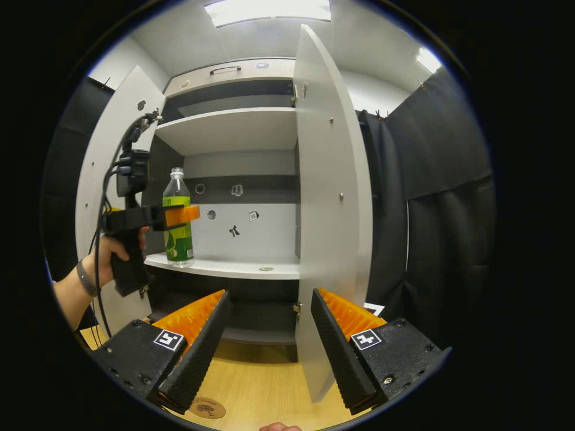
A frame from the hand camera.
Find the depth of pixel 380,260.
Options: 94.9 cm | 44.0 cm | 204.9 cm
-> 94.9 cm
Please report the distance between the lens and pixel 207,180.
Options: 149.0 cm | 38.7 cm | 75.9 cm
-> 75.9 cm
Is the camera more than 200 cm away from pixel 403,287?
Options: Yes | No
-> No
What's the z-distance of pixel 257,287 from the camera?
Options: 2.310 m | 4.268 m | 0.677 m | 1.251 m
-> 0.677 m
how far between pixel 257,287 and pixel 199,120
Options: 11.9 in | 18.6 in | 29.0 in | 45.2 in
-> 29.0 in
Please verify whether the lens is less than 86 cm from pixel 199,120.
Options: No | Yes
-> Yes
